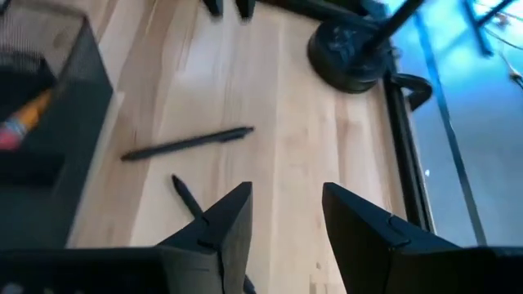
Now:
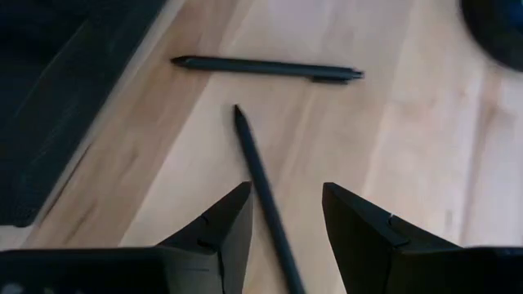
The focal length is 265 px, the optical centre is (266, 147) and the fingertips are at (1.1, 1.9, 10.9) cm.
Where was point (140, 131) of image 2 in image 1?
[111, 212]
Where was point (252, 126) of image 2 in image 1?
[187, 185]
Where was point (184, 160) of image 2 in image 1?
[147, 222]
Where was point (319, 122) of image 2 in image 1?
[232, 169]
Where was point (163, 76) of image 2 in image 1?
[117, 169]
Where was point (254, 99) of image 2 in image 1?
[184, 166]
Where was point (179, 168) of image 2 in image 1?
[145, 229]
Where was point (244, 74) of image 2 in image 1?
[173, 152]
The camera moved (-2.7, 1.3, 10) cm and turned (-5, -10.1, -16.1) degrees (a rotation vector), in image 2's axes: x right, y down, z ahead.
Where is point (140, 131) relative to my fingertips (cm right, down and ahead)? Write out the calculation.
Same point in image 1: (111, 212)
Lens distortion: small, but there's too little parallax to triangulate reliably
Depth by eye: about 16.7 cm
Right of the camera: about -8.1 cm
Down from the camera: about -1.0 cm
From the fingertips = (right, down, depth) - fingertips = (-8.1, -1.0, 16.7) - (1.1, 1.9, 10.9) = (-9.2, -2.9, 5.8) cm
Between the fingers? no
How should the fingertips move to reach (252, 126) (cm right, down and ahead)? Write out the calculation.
Same point in image 1: (187, 185)
Lens distortion: small
Without the rotation = (187, 185) rotated by (5, 10.1, 16.1) degrees = (232, 145)
Parallax in x = 232 - 252 = -20 px
Pixels from centre = 232 - 266 = -34 px
Depth = (focal length * move right - pixels from centre * move ahead) / parallax = (265 * (-2.7) - (-34) * 10) / (-20) = (-715.5 - (-340)) / (-20) = -375.5 / (-20) = 18.8 cm
Right of the camera = (x - centre x) * depth / focal length = (252 - 266) * 18.8 / 265 = -1.0 cm
Down from the camera = (y - centre y) * depth / focal length = (126 - 147) * 18.8 / 265 = -1.5 cm
From the fingertips = (right, down, depth) - fingertips = (-1.0, -1.5, 18.8) - (1.1, 1.9, 10.9) = (-2.1, -3.4, 7.9) cm
Between the fingers? no
